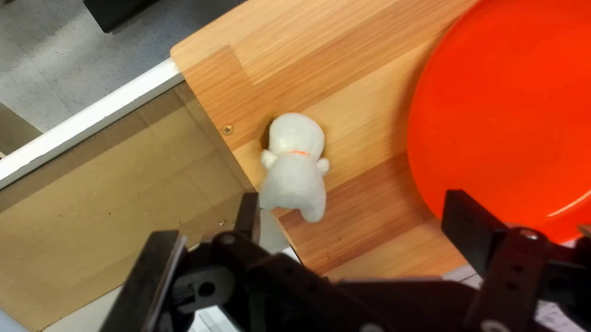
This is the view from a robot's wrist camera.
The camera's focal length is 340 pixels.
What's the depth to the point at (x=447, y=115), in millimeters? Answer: Roughly 242 mm.
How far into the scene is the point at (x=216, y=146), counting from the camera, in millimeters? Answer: Roughly 329 mm from the viewpoint.
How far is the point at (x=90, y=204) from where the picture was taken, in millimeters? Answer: Close to 342 mm.
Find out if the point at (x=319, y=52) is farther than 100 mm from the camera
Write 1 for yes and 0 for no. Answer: 1
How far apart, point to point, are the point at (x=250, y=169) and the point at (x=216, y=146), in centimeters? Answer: Straight line: 9.5 cm.
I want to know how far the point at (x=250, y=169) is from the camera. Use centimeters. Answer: Looks like 24.7 cm.
